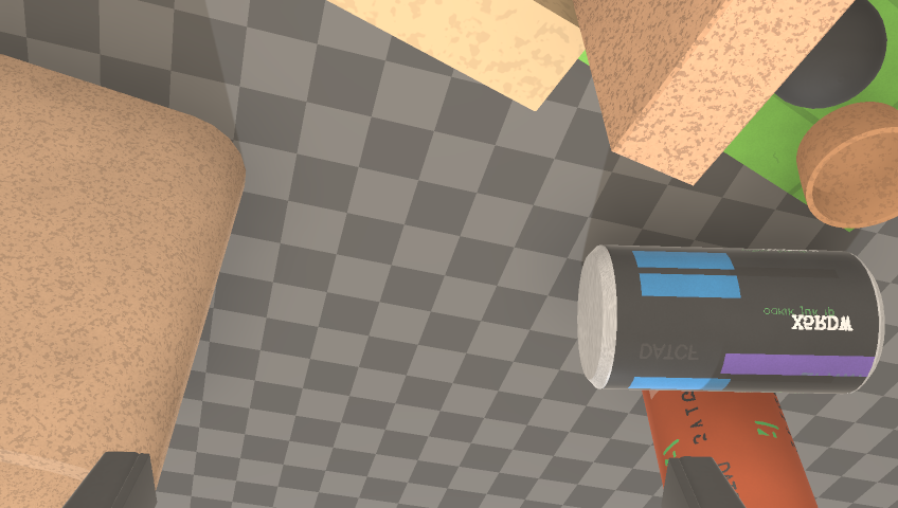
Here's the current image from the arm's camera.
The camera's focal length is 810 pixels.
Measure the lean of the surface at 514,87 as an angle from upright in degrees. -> 90
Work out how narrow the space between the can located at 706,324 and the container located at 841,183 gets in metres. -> 0.017
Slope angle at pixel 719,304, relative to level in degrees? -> 57
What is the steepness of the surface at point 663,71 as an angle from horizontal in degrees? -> 90
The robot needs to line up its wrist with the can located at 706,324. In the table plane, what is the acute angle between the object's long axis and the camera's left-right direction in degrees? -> 2
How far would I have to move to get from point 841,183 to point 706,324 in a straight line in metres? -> 0.089
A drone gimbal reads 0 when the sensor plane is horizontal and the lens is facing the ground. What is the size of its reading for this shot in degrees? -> 43
